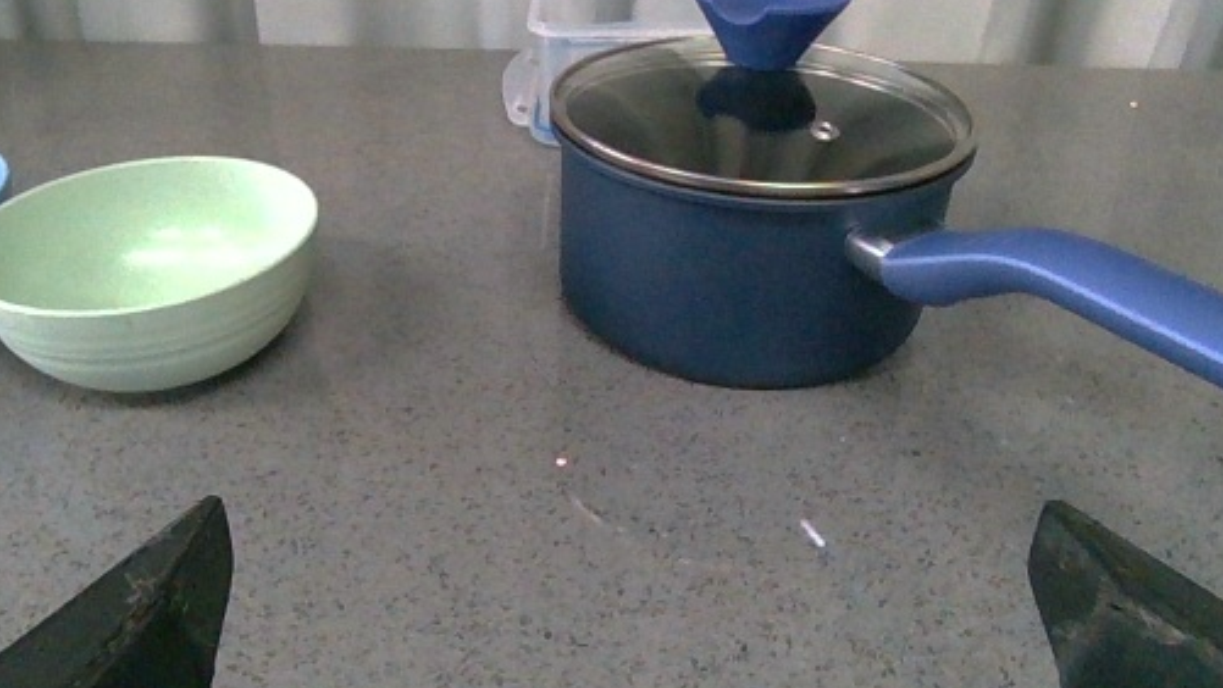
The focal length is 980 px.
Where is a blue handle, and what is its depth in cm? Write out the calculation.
Pixel: (762, 20)
Opposite edges: (706, 19), (833, 19)
Size in the image = 833 - 706 = 127 px
True size ≈ 4.8 cm
Depth = focal length · true size / size in the image = 980 · 4.8 / 127 = 37.0 cm
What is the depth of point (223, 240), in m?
0.442
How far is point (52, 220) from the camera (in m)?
0.411
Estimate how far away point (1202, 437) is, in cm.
35.7
